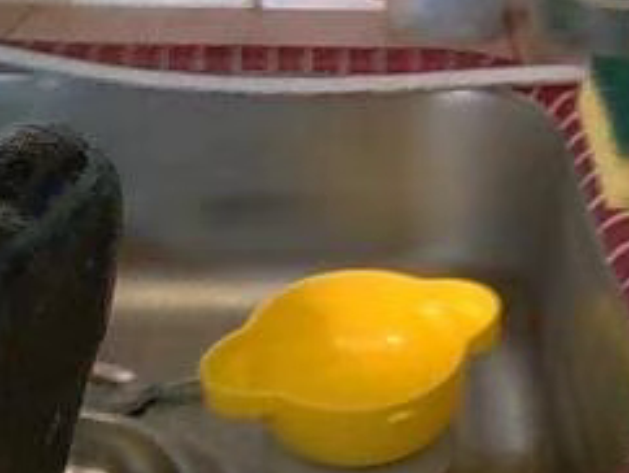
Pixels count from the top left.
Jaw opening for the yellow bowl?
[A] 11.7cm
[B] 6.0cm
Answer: [A] 11.7cm
